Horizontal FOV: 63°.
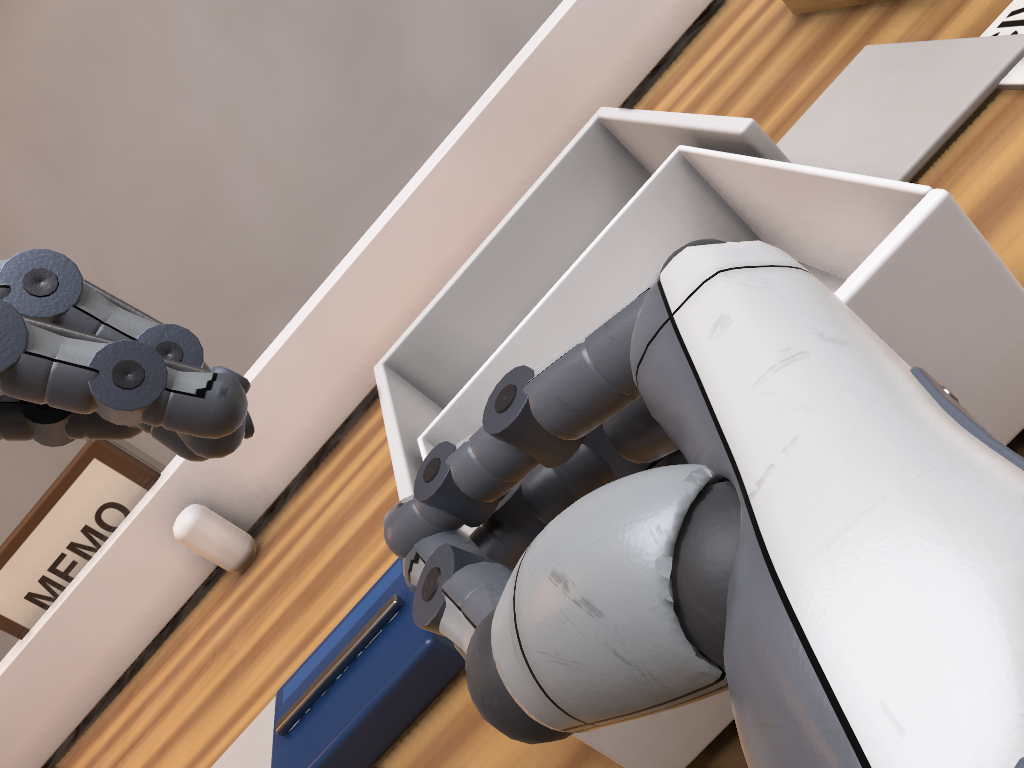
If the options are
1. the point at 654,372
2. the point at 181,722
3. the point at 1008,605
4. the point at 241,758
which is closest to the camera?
the point at 1008,605

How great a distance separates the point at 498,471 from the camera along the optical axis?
170 millimetres

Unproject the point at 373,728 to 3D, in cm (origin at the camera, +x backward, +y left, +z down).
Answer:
(-39.3, 6.5, 16.1)

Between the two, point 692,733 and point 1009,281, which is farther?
point 692,733

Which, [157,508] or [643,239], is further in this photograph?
[157,508]

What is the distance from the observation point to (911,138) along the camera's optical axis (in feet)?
1.229

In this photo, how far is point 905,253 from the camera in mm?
211

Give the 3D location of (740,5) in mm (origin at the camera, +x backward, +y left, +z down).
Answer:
(-695, -188, -312)

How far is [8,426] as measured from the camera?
20.0 cm

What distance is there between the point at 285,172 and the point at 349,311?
1194 mm

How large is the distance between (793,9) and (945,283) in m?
0.443

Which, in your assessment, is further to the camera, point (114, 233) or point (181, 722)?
point (114, 233)

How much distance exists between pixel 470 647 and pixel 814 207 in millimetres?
214

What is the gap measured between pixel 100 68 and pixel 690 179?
5.519ft

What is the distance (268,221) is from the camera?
1.844 meters

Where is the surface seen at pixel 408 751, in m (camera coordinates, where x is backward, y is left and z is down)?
(-0.389, 0.048, 0.170)

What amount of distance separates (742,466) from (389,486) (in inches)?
21.17

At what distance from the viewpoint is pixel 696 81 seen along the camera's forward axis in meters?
0.661

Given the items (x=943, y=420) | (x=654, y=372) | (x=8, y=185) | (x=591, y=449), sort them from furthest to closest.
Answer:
(x=8, y=185) > (x=591, y=449) > (x=654, y=372) > (x=943, y=420)

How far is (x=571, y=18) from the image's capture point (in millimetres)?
704

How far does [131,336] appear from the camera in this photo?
181 mm

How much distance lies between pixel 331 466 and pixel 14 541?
1.016 feet

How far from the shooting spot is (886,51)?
44.2 centimetres
